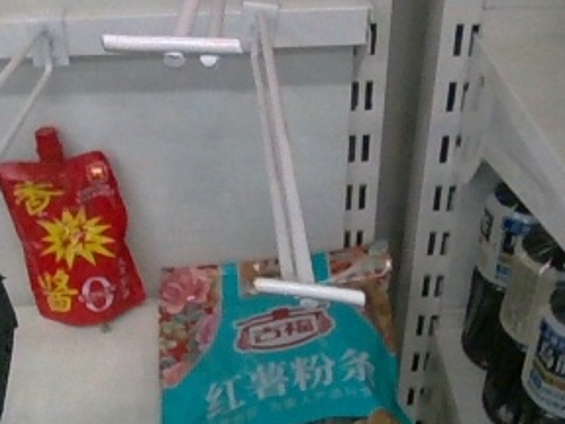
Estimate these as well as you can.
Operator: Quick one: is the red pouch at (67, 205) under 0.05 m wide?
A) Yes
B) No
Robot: B)
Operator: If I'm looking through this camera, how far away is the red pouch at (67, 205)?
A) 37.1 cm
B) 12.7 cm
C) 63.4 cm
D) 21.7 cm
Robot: C)
